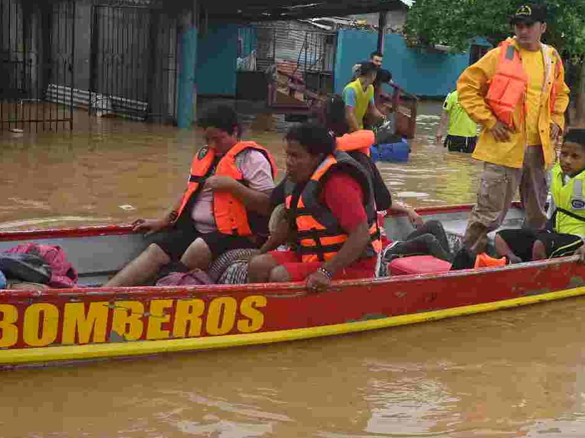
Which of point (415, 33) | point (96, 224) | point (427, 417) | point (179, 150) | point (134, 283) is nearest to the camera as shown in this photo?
point (427, 417)

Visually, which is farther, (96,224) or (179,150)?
(179,150)

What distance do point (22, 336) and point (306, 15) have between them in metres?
14.0

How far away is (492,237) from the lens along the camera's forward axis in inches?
260

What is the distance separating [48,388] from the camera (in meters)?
4.30

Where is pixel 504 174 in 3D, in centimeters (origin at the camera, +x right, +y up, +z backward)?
(148, 31, -619)

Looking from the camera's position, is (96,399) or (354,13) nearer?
(96,399)

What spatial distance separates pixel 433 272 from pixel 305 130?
1388mm

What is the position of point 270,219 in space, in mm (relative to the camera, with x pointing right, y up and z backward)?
(-127, -5, -5264)

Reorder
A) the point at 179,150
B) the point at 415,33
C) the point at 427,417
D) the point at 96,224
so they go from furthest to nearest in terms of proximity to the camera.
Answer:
the point at 415,33, the point at 179,150, the point at 96,224, the point at 427,417

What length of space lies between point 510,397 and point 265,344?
4.45ft

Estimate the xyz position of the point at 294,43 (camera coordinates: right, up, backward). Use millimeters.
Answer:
(54, 4540, -23266)

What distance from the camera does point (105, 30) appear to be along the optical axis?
17024 millimetres

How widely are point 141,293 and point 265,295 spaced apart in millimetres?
653

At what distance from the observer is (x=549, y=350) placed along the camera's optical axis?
17.0ft

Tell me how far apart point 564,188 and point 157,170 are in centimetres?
616

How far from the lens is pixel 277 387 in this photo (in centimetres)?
447

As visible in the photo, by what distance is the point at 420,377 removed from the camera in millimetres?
4678

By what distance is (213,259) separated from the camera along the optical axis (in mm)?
5320

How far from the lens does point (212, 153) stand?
5311 millimetres

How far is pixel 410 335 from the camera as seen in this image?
5.34m

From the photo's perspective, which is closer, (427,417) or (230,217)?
(427,417)

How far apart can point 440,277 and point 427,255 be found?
88 centimetres
